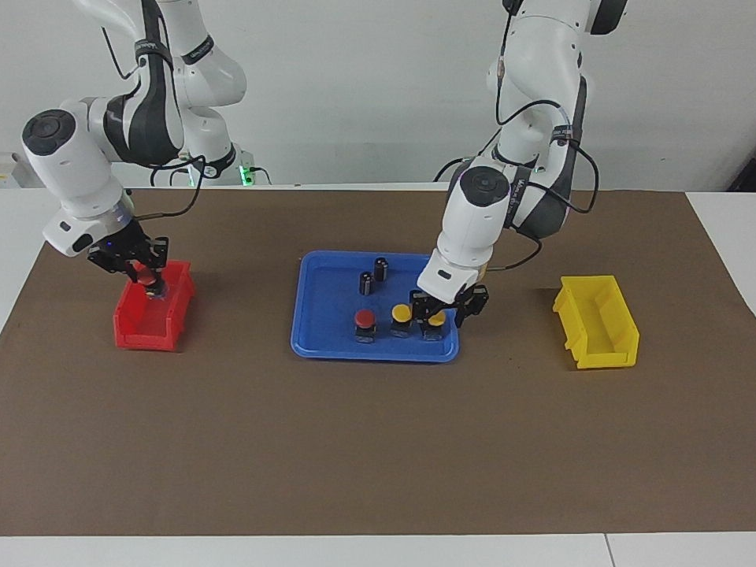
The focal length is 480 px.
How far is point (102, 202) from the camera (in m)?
0.698
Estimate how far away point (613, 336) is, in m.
0.990
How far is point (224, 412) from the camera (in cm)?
89.9
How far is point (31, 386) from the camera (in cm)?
92.0
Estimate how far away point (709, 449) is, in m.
0.876
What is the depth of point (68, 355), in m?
0.959
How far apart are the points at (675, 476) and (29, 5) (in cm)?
200.8
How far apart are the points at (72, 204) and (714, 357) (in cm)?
119.8
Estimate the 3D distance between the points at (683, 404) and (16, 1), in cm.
201.6
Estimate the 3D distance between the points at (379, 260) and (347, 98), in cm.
91.4
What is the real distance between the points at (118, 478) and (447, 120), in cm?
156.4
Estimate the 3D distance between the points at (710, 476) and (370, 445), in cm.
59.7
